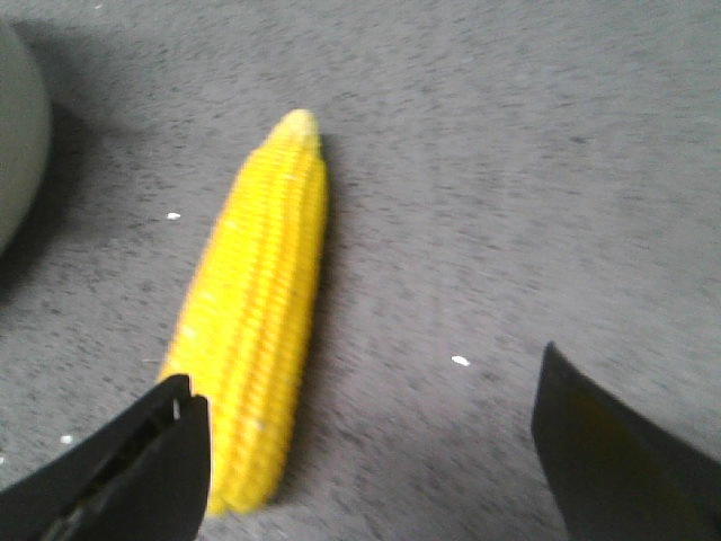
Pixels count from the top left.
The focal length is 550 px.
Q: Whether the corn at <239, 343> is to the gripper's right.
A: no
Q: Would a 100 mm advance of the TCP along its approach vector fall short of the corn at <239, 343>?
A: no
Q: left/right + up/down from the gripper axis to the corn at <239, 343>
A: 47 mm left; 30 mm down
